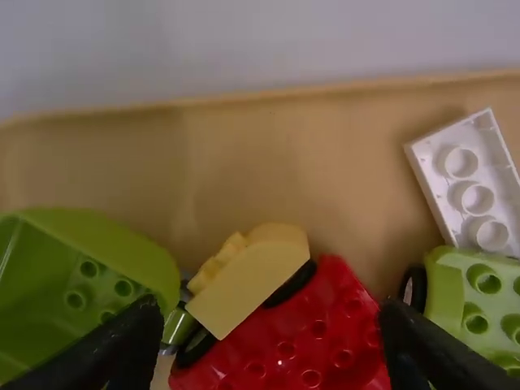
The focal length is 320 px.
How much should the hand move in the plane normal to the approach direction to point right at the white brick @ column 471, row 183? Right 79 mm; up 24 mm.
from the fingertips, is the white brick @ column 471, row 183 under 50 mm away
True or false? False.
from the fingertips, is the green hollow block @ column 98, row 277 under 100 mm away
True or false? True.
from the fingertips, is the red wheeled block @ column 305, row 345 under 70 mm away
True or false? True.
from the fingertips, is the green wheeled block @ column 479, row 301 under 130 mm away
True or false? True.
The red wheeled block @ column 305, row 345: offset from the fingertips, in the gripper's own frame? Right 14 mm; down 33 mm; forward 15 mm.
